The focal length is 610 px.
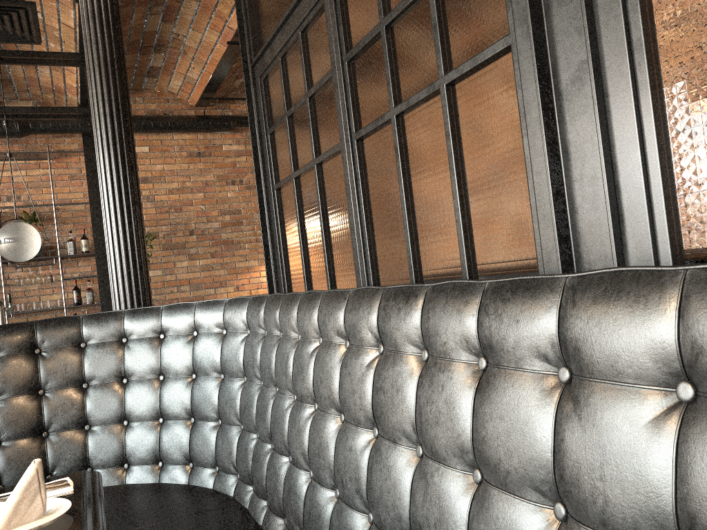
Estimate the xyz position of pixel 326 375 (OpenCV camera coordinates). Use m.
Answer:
(-0.07, 0.27, 1.52)

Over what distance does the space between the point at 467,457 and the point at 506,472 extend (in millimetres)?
111

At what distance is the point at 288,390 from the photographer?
1810 mm

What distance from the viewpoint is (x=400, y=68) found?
2.01 metres

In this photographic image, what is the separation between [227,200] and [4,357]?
199 inches

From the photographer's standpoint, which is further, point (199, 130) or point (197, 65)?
point (199, 130)

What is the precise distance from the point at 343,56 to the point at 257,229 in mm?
5371

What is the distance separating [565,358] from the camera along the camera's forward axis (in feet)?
2.62

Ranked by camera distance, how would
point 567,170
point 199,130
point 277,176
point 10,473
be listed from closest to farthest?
point 567,170 < point 10,473 < point 277,176 < point 199,130

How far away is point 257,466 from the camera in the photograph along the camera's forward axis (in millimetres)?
1995

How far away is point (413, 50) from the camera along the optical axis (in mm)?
1924

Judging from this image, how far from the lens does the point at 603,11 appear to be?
1.21m

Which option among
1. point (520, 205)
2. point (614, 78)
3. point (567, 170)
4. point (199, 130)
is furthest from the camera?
point (199, 130)

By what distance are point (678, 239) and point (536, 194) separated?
14.3 inches

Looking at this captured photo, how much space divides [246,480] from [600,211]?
1.48m

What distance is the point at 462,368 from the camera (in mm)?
1000

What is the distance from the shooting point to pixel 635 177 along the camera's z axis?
3.88ft

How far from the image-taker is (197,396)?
2.44m

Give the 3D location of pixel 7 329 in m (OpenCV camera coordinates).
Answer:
(-1.46, 0.27, 2.58)

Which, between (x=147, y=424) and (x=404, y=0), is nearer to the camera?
(x=404, y=0)

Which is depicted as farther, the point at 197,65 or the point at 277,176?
the point at 197,65

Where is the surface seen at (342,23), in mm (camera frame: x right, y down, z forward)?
(-41, -924, 2345)

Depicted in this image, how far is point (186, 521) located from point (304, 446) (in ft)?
2.13
